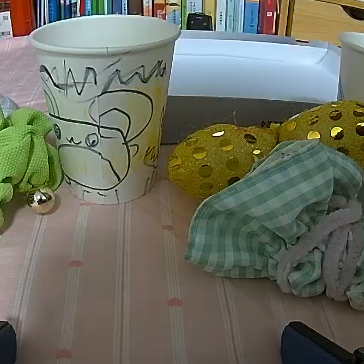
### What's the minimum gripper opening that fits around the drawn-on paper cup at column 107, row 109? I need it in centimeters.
6.0

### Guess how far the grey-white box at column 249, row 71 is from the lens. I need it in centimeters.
40.3

